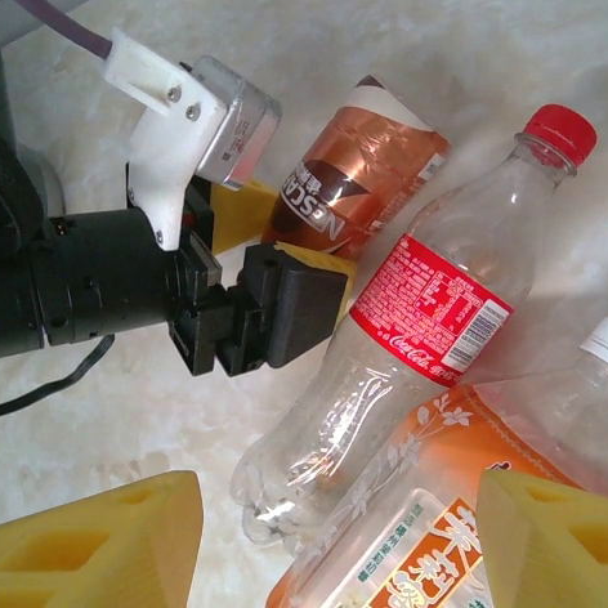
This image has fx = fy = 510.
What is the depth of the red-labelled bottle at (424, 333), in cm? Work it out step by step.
Real size ≈ 5.7 cm
Edges: (367, 287), (467, 369)
Apparent size = √((467 − 367)² + (369 − 287)²) = 129 px
Depth = focal length × real size / apparent size = 510 × 5.7 / 129 = 22.5 cm
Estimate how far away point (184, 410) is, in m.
0.35
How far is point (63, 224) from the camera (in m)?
0.21
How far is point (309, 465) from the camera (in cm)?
24.2
